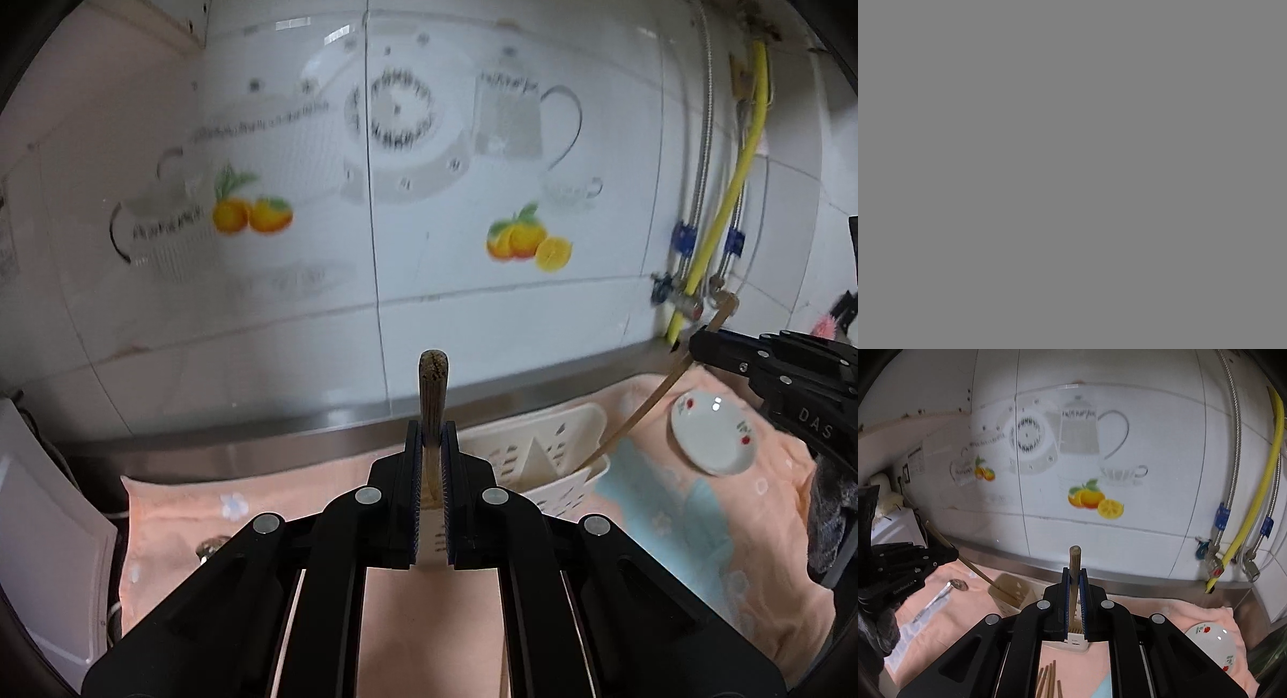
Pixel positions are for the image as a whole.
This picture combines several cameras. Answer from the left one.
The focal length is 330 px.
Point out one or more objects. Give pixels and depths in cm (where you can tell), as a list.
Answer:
- round wooden chopstick (432, 398)
- soft peach towel (178, 515): 28.6 cm
- cream plastic holder (541, 455): 28.9 cm

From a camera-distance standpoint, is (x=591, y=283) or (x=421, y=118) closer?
(x=421, y=118)

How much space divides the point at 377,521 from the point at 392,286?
0.228 metres

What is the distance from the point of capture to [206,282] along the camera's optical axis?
223mm

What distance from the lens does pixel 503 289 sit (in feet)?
1.028

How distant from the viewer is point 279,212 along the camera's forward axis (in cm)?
21.6

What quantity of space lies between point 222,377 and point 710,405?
2.358 ft

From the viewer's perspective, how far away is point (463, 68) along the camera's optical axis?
19.0 cm

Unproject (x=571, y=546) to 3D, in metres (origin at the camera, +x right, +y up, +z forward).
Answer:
(0.033, -0.047, 0.062)

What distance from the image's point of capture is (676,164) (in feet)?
0.927

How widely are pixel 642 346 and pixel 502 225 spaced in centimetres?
31.7

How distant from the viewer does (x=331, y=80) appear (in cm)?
17.2

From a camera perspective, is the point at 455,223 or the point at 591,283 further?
the point at 591,283

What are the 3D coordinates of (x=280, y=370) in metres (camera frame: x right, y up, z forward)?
(-0.143, -0.022, 0.289)

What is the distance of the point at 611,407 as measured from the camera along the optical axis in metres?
0.431

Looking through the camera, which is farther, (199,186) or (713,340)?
(199,186)

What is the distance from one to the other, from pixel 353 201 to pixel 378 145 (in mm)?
47

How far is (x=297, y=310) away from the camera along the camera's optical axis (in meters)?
0.265
